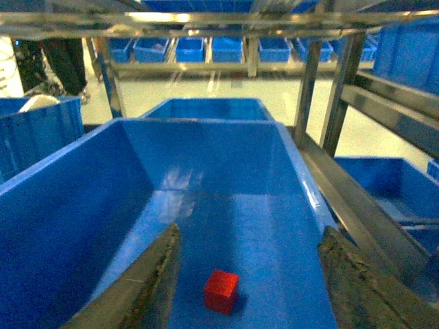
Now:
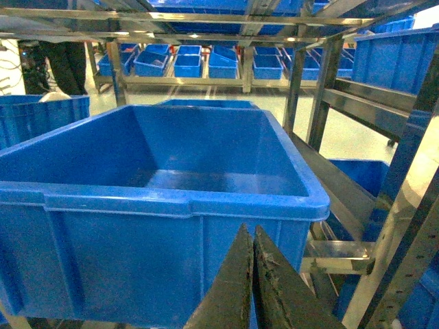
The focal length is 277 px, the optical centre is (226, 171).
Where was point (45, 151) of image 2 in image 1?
out of view
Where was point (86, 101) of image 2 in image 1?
[76, 103]
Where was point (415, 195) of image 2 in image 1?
out of view
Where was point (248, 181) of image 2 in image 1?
[258, 205]
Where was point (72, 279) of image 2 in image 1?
out of view
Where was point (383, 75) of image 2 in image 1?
[415, 69]
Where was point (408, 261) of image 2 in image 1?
out of view
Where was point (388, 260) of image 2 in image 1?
out of view
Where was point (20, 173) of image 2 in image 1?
out of view
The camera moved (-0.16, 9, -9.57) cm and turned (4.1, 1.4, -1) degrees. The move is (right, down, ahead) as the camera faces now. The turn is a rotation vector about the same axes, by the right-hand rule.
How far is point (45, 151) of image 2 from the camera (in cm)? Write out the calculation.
In image 1: out of view, so can't triangulate
Depth by eye ~ 37.3 cm
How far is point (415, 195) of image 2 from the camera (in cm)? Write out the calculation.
In image 1: out of view, so can't triangulate
Depth by eye ~ 38.1 cm
